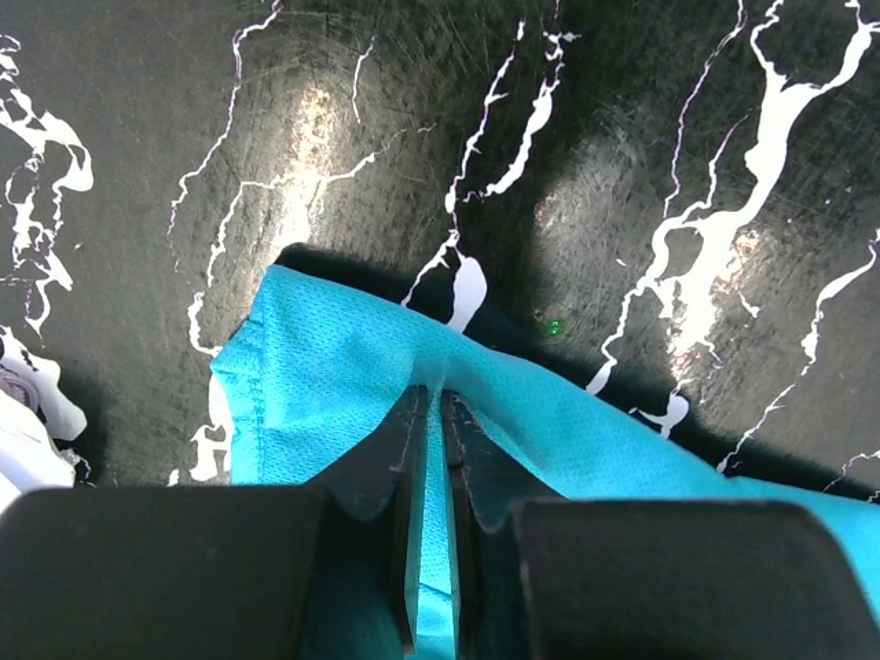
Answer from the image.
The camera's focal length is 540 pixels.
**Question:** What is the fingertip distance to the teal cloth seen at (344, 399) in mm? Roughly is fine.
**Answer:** 25 millimetres

